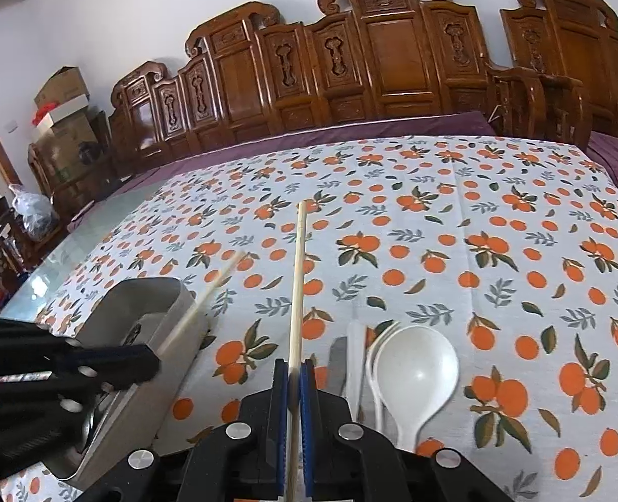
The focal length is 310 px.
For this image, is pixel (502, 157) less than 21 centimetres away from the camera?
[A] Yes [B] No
B
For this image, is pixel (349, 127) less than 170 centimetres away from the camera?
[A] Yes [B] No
A
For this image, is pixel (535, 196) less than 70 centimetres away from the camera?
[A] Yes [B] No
A
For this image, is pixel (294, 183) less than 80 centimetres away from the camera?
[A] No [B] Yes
B
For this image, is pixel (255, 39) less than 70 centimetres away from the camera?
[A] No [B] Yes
A
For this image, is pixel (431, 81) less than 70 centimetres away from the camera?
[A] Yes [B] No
B
